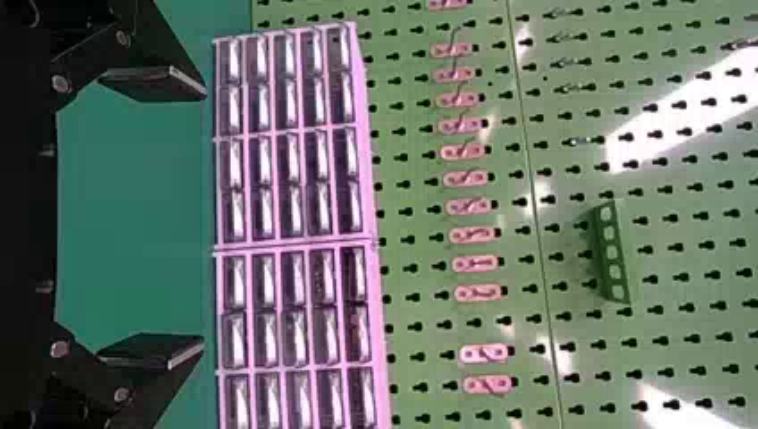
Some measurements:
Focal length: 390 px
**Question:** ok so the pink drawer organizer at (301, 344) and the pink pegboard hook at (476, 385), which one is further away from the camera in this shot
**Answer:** The pink pegboard hook lies farther out.

